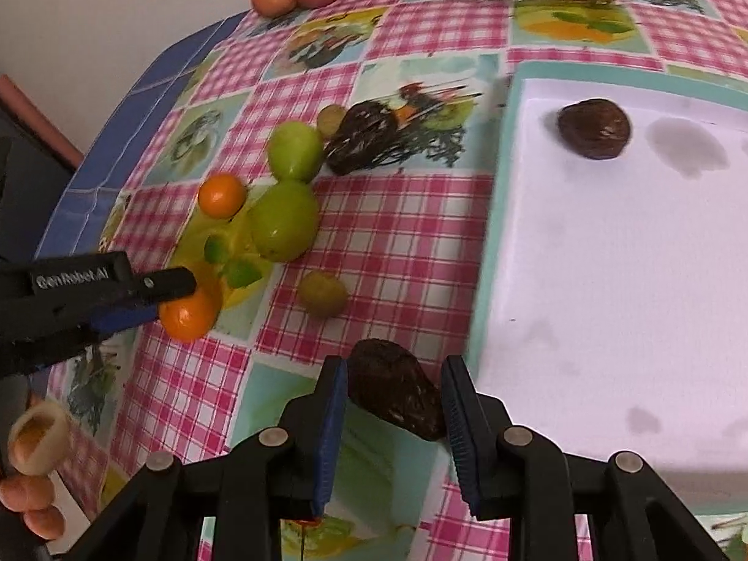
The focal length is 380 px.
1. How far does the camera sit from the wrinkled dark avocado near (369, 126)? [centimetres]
20.9 centimetres
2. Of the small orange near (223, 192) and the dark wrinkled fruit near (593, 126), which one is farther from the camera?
the small orange
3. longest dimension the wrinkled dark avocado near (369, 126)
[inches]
2.0 inches
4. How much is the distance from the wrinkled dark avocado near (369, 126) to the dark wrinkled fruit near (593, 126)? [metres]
0.126 metres
